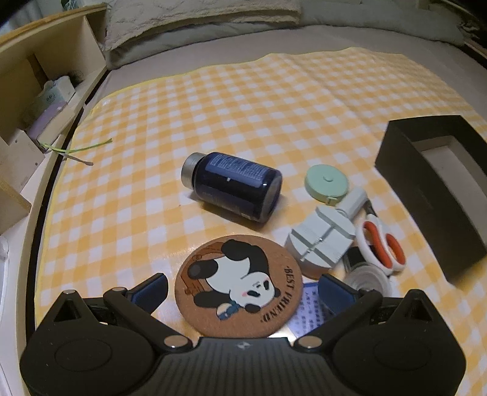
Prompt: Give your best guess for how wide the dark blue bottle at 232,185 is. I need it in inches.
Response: 1.9 in

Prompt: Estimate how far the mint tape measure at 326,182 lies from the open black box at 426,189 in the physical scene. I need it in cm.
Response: 11.3 cm

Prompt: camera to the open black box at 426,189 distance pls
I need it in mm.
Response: 174 mm

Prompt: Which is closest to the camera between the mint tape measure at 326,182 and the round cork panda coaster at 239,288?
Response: the round cork panda coaster

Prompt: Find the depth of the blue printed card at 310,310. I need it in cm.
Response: 15.5 cm

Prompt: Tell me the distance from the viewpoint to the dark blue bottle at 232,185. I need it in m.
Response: 0.194 m

